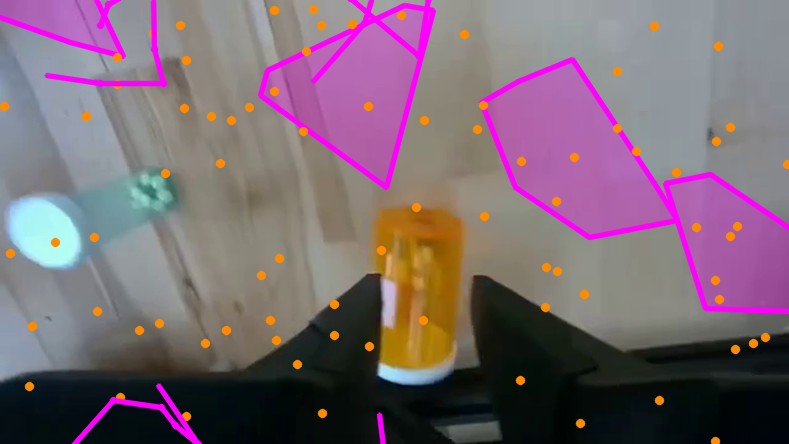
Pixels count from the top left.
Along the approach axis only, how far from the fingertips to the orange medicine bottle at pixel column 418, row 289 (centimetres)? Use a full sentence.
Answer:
The gripper's remaining advance to be level with the orange medicine bottle at pixel column 418, row 289 is 2.9 cm.
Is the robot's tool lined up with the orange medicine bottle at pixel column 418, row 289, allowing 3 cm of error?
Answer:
yes
